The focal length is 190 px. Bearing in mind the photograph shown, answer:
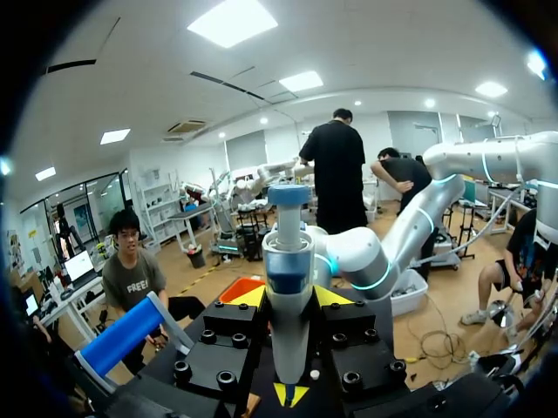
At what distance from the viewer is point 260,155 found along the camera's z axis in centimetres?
559.4

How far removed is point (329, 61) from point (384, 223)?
2889mm

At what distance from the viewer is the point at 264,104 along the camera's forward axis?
10.724ft

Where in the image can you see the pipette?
[288, 261]

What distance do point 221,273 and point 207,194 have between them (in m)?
1.23

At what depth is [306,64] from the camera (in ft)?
6.05

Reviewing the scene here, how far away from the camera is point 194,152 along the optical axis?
16.221 ft

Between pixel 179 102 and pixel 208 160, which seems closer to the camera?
pixel 179 102

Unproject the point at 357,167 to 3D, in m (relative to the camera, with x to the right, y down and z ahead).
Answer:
(0.540, -0.392, 1.330)

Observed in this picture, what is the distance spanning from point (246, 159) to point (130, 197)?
12.589 ft

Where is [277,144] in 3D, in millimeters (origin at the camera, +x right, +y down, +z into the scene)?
(-316, -2237, 5277)

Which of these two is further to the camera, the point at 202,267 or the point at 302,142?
the point at 302,142

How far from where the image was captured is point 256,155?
5632 millimetres

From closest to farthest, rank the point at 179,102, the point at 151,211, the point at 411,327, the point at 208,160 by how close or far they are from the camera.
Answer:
the point at 411,327, the point at 179,102, the point at 151,211, the point at 208,160

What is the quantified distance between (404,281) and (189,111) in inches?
156.32

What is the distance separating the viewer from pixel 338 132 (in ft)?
4.07

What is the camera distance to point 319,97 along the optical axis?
2.99 m

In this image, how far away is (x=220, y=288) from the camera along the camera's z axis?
2.01 m
